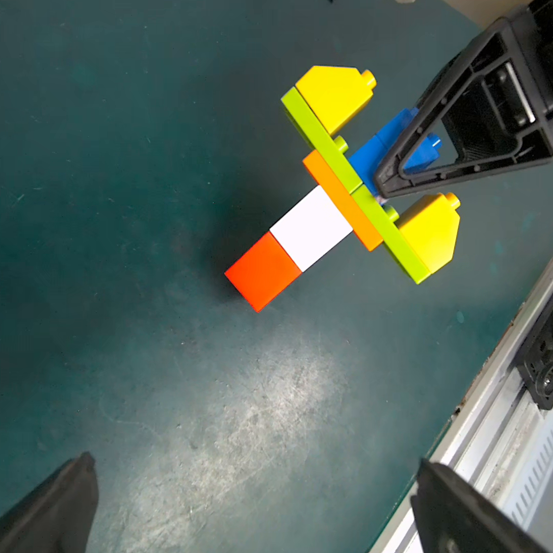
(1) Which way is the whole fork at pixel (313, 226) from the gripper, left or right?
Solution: right
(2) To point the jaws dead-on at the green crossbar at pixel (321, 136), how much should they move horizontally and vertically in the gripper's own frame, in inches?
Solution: right: 1.3 inches, up: 2.9 inches
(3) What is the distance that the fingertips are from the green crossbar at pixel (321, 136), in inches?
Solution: 6.1 inches
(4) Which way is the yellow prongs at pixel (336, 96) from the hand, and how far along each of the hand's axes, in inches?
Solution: right: 1.6 inches, up: 3.6 inches, forward: 5.5 inches
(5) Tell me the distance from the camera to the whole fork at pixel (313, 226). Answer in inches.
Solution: 7.9 inches
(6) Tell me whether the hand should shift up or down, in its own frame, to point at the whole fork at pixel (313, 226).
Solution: up
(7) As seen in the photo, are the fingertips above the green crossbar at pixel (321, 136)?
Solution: no
